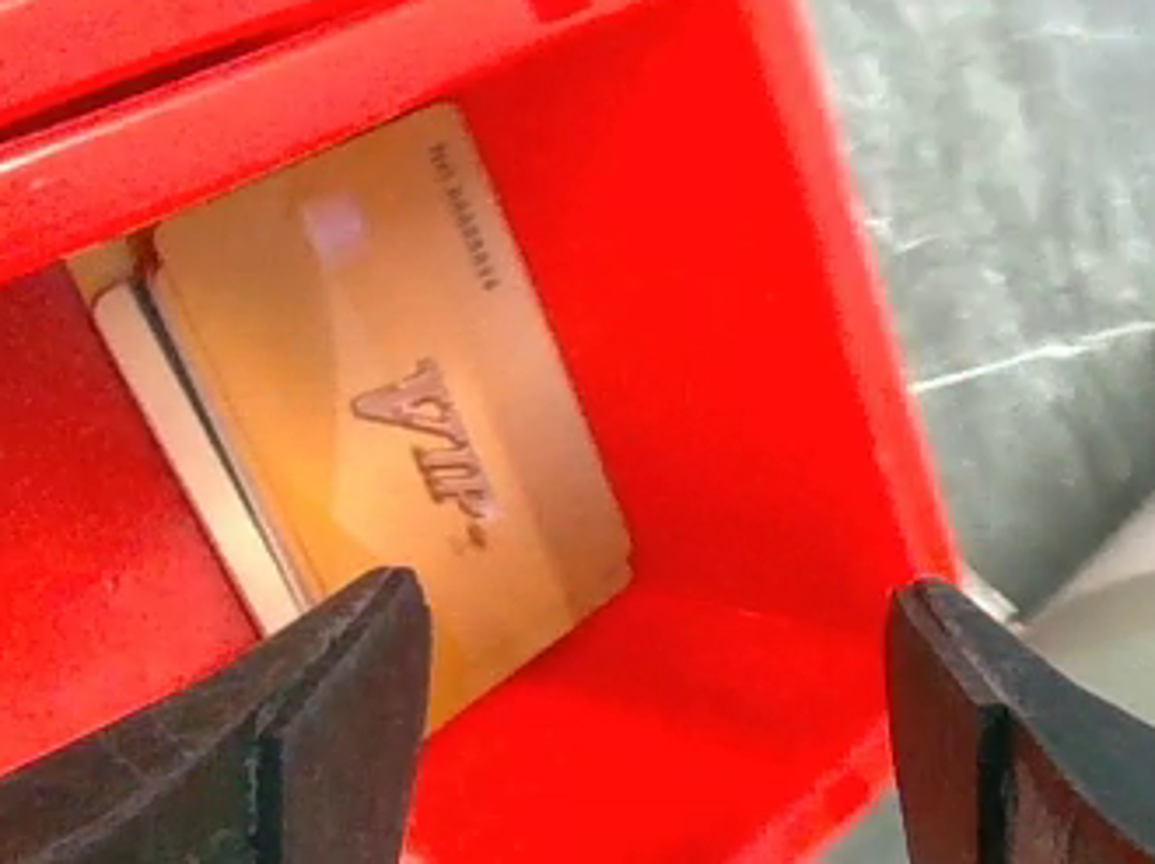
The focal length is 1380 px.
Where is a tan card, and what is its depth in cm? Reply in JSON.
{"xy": [344, 302], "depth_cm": 21.2}
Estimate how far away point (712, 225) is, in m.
0.19
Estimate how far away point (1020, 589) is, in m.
0.34
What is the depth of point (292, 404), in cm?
20.8
